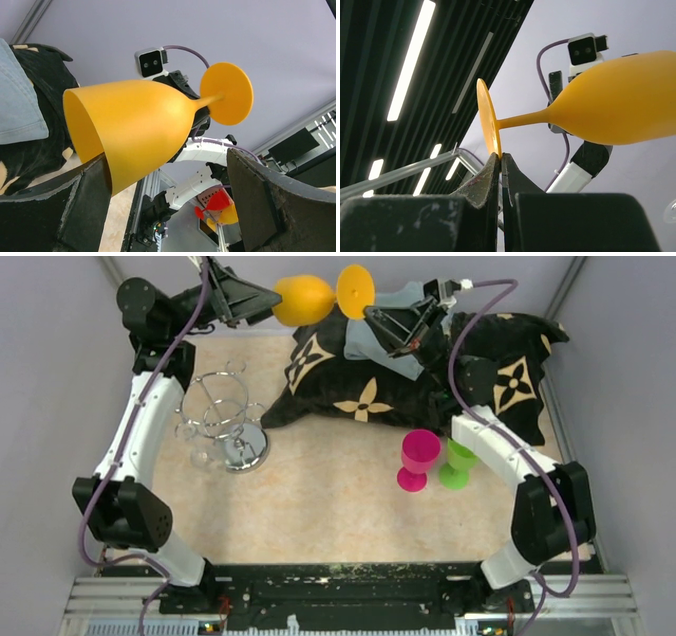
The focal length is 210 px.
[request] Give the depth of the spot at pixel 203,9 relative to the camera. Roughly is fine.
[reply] about 708 millimetres
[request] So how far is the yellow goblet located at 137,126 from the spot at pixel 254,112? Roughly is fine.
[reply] about 848 millimetres
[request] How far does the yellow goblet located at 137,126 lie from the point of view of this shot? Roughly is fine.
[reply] about 146 millimetres
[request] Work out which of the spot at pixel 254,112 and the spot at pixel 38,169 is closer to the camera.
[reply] the spot at pixel 38,169
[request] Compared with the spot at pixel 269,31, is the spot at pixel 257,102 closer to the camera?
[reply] no
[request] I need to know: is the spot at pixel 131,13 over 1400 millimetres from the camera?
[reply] no
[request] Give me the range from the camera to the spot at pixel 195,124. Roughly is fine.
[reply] about 296 millimetres
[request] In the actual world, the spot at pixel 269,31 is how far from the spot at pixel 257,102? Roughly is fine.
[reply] about 277 millimetres
